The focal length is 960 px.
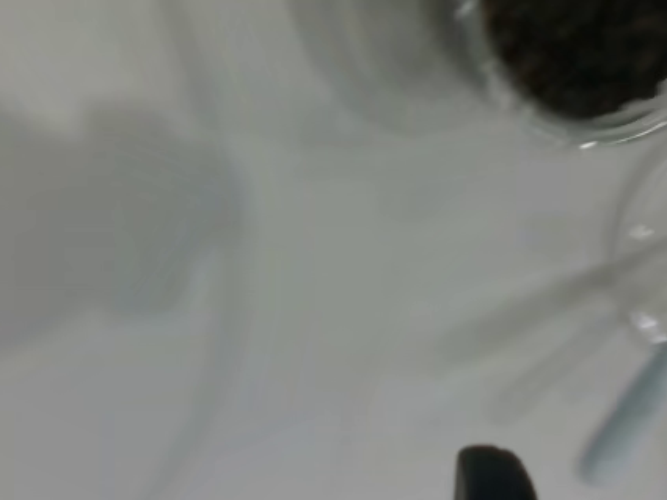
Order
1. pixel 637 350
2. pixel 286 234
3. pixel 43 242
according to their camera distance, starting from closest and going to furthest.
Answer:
pixel 43 242 → pixel 286 234 → pixel 637 350

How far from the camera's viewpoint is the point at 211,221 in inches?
10.95

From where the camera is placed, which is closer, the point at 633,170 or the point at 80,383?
the point at 80,383

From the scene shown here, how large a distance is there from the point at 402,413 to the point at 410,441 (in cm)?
1.1

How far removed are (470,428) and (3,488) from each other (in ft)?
0.506

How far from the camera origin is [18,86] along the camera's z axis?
0.815 ft

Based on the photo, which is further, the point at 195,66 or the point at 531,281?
the point at 531,281

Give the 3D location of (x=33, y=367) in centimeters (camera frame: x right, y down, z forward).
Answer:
(-8.3, 3.3, 26.7)

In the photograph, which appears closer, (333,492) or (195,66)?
(195,66)

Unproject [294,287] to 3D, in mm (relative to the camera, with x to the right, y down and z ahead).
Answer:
(-12, 12, 294)

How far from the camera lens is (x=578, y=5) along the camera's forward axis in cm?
23.1

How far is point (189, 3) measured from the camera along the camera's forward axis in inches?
10.30

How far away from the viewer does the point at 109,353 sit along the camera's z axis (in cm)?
27.5

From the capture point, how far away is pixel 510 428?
34.0cm

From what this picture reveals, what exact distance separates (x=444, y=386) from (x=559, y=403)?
50 millimetres

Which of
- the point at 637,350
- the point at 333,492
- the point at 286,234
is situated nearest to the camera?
the point at 286,234

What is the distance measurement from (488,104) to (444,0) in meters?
0.035

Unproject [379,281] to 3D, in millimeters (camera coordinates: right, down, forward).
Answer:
(14, 10, 305)

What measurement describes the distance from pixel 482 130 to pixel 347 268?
0.202 ft

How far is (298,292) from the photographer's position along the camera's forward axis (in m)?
0.295

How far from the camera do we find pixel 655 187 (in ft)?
1.117

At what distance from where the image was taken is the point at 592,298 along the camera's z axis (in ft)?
1.119
